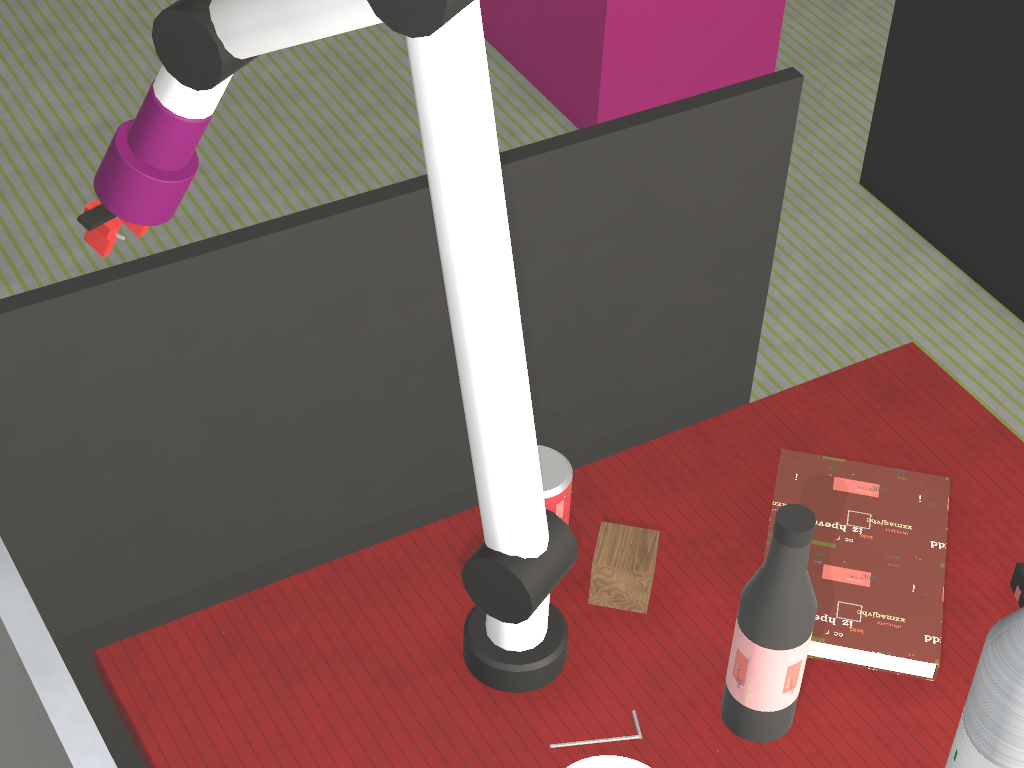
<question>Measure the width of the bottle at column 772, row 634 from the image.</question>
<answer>Probably around 0.06 meters.</answer>
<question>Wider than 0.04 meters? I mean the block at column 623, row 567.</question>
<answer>yes</answer>
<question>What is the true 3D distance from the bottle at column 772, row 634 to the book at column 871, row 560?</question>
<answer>Straight line: 0.25 meters.</answer>
